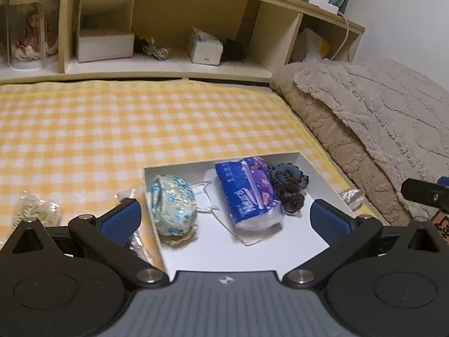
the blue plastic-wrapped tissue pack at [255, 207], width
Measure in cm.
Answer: 7.6 centimetres.
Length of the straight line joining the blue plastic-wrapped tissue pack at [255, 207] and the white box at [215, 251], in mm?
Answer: 87 millimetres.
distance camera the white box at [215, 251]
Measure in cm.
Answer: 34.9 centimetres.
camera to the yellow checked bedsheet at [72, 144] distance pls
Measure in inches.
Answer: 17.0 inches.
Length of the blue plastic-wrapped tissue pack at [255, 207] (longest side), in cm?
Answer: 11.9 centimetres.
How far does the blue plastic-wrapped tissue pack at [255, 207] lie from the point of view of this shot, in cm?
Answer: 36.2 centimetres.
